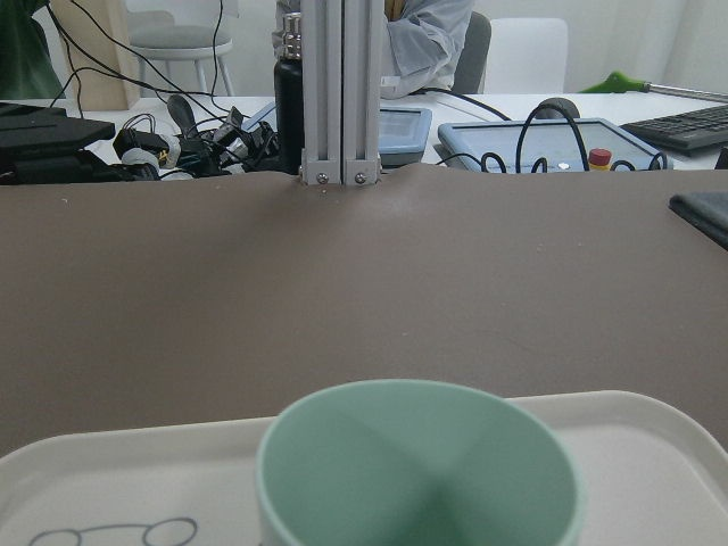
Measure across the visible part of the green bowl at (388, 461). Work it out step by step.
Real span ≈ 7.9 cm
Edge pixels: (257, 462), (572, 462)
Apparent span = 572 − 257 = 315 px
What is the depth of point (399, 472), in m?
0.171
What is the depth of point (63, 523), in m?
0.199
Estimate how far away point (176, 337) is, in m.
0.294
